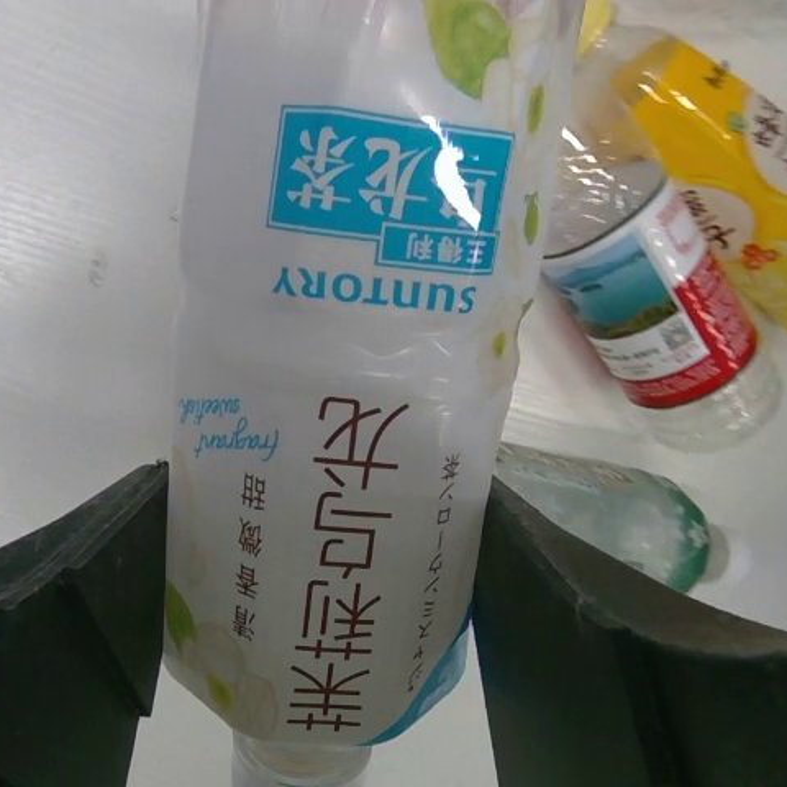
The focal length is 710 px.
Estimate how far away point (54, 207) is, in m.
0.255
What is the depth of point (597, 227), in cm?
27.9
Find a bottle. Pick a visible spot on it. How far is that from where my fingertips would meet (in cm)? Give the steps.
Where the fingertips would meet: at (321, 480), depth ~ 14.9 cm
Bottle: at (379, 113), depth ~ 9.3 cm
Ahead = object depth - fingertip depth = 9.3 - 14.9 = -5.6 cm
Right of the fingertips ~ 0.9 cm
Down from the fingertips ~ -5.4 cm
Total distance = sqrt(ahead**2 + right**2 + down**2) = sqrt((-5.6)**2 + 0.9**2 + (-5.4)**2) = 7.8 cm
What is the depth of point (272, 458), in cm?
10.8
